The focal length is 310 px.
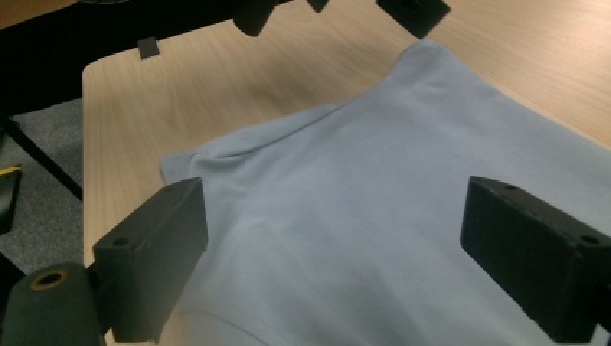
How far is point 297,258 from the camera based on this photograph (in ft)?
0.55

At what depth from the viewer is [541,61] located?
267 millimetres

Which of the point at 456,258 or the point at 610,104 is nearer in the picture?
the point at 456,258

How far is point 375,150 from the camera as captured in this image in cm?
21.1

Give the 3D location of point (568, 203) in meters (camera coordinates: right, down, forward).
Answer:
(0.145, 0.017, 0.171)

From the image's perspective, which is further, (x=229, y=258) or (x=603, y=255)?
(x=229, y=258)

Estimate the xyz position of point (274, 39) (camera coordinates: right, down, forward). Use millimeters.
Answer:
(-33, -145, 340)

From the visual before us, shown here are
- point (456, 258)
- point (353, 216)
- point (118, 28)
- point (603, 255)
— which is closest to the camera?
point (603, 255)

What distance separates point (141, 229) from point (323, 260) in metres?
0.11

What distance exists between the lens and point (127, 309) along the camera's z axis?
0.06 m

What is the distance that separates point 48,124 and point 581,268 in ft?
6.07

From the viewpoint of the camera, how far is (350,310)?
0.15 m

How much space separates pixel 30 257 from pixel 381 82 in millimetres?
1202

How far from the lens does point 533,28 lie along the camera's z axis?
0.996 feet

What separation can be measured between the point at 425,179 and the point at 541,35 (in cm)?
22.6

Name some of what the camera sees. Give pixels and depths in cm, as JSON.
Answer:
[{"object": "cloth", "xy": [375, 209], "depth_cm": 18.1}]

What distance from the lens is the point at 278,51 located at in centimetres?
32.2

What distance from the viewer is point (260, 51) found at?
0.33 meters
